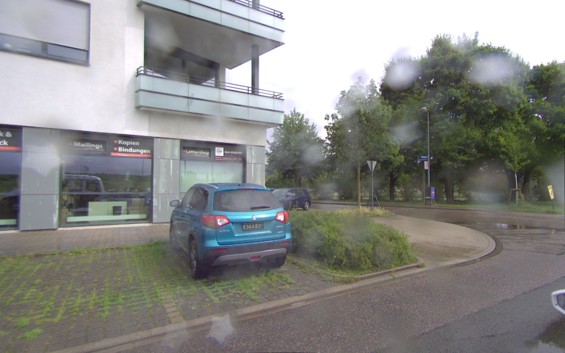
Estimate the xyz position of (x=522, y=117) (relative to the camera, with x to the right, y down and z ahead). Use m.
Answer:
(23.92, -5.90, 29.19)

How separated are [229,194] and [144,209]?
762 centimetres

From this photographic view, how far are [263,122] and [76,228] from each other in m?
7.87

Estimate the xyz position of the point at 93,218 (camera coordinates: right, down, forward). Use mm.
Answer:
(-6546, 1317, 9896)

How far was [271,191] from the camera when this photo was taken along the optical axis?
5040 millimetres

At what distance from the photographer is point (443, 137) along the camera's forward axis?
894 inches

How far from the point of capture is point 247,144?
12558 millimetres

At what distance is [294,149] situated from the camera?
32987 mm

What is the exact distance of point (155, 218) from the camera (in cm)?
1060

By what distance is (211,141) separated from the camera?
11892mm

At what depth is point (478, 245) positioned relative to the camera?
7.45 m

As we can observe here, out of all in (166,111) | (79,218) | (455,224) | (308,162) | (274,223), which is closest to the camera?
(274,223)

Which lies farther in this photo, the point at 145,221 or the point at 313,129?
the point at 313,129

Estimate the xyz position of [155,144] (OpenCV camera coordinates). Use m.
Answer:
(-4.78, -1.21, 10.68)

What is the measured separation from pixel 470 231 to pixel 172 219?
10.5 meters

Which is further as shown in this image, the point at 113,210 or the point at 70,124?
the point at 113,210

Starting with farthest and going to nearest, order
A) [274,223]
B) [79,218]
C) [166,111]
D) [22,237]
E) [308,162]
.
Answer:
[308,162]
[166,111]
[79,218]
[22,237]
[274,223]

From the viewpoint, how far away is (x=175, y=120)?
36.1 feet

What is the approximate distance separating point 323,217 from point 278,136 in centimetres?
2720

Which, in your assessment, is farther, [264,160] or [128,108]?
[264,160]

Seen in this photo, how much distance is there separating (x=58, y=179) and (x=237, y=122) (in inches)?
254

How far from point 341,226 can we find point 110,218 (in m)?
8.35

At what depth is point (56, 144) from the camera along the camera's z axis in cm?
920
